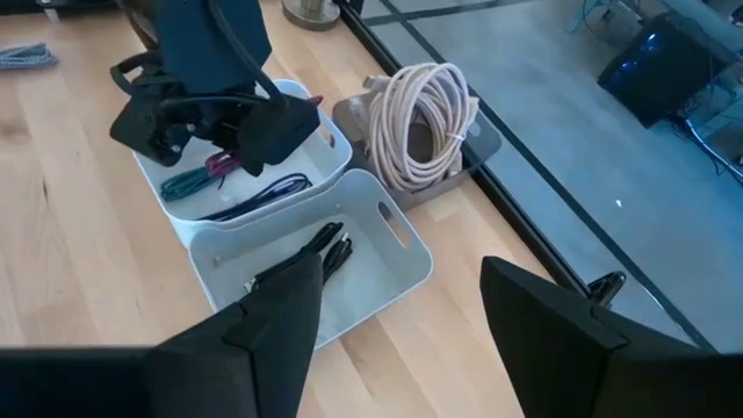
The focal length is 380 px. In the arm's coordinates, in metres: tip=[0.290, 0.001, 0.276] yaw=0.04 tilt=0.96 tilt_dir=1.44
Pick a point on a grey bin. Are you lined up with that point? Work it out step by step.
Grey bin: at (388, 266)
Where the gripper would land if lowered straight down: (309, 396)
Gap right in the image ≈ 0.078 m
Gap up in the image ≈ 0.136 m
Image right, in the arm's axes = (cos(yaw), sin(yaw)) = (cos(0.04), sin(0.04)) = (0.999, 0.040)
Image up, in the arm's axes = (-sin(yaw), cos(yaw)) = (-0.040, 0.999)
Move = gap right · image right + gap up · image up = 0.078 · (0.999, 0.040) + 0.136 · (-0.040, 0.999) = (0.072, 0.139) m
New position = tip + move = (0.290, 0.001) + (0.072, 0.139) = (0.362, 0.140) m
Length of the move = √(0.072² + 0.139²) = 0.157 m
Lined up (within 0.02 m)? 0.157 ≥ 0.02, so no
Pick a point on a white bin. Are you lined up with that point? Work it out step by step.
White bin: at (318, 160)
Where the gripper would land if lowered straight down: (309, 396)
Gap right in the image ≈ -0.013 m (measured parallel to the ground, though from here the point appears right of the landing spot)
Gap up in the image ≈ 0.264 m
Image right, in the arm's axes = (cos(yaw), sin(yaw)) = (cos(0.04), sin(0.04)) = (0.999, 0.040)
Image up, in the arm's axes = (-sin(yaw), cos(yaw)) = (-0.040, 0.999)
Move = gap right · image right + gap up · image up = -0.013 · (0.999, 0.040) + 0.264 · (-0.040, 0.999) = (-0.024, 0.263) m
New position = tip + move = (0.290, 0.001) + (-0.024, 0.263) = (0.266, 0.264) m
Length of the move = √((-0.024)² + 0.263²) = 0.264 m
Lined up (within 0.02 m)? 0.264 ≥ 0.02, so no
